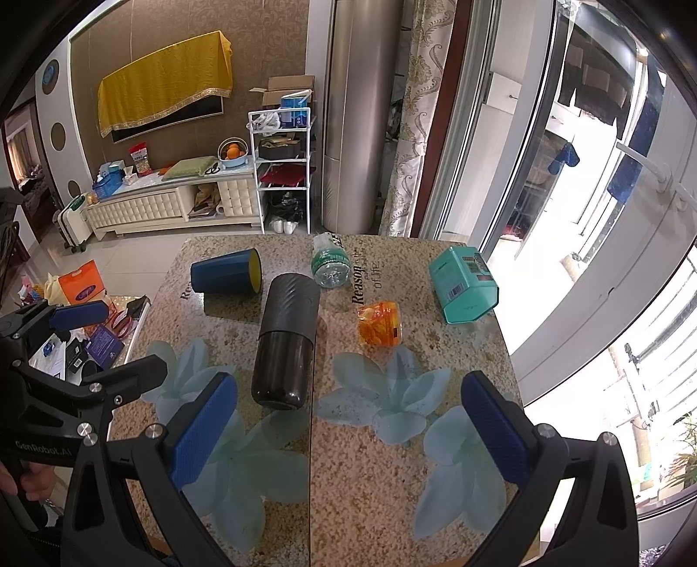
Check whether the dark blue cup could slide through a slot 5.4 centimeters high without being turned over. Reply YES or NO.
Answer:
NO
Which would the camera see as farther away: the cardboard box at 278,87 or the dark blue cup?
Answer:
the cardboard box
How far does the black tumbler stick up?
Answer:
8.1 centimeters
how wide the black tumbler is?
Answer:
7.1 centimeters
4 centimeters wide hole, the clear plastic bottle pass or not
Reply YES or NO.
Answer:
NO
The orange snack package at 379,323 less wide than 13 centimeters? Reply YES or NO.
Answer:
YES
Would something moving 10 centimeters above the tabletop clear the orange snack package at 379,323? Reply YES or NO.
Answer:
YES
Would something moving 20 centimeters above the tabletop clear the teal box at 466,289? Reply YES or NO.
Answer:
YES
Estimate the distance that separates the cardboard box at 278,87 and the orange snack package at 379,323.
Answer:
162.9 centimeters
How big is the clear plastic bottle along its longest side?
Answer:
9.2 centimeters
